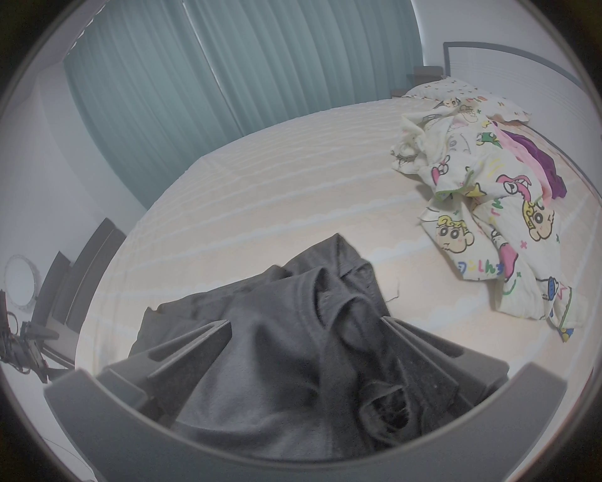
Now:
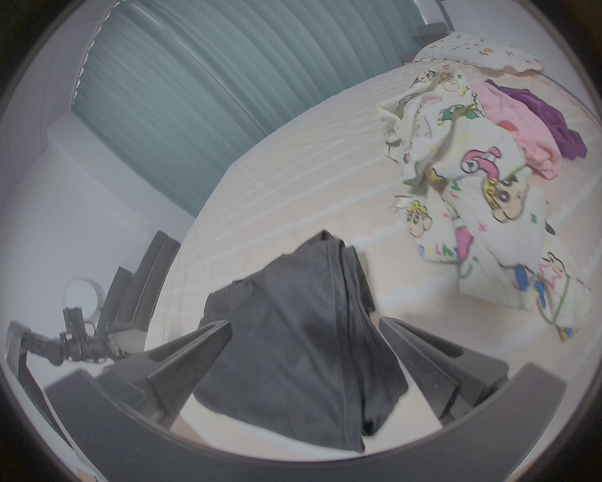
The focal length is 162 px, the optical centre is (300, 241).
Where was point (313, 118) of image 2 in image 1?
[301, 126]
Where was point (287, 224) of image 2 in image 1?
[275, 225]
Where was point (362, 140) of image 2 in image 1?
[363, 151]
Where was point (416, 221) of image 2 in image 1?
[455, 236]
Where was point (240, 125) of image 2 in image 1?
[219, 120]
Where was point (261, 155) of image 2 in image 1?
[237, 151]
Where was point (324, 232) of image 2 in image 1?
[338, 238]
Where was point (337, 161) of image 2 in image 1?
[336, 166]
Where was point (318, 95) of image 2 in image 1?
[305, 108]
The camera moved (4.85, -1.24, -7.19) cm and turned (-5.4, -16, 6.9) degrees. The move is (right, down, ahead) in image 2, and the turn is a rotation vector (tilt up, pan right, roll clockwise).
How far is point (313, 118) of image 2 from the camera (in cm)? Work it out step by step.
Same point in image 1: (301, 126)
Lens distortion: too large to triangulate
Depth ~ 66.1 cm
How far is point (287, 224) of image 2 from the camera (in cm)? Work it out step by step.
Same point in image 1: (275, 225)
Lens distortion: small
With the camera's turn undone = (275, 225) rotated by (5.4, 16, -6.9) degrees = (318, 210)
Disparity in x = 318 - 287 = 31 px
Pixels from centre = 318 - 300 = 18 px
Depth = (focal length * move right - pixels from centre * move ahead) / disparity = (162 * 4.85 - 18 * (-7.19)) / 31 = (785.7 - (-129.42)) / 31 = 915.12 / 31 = 29.5 cm
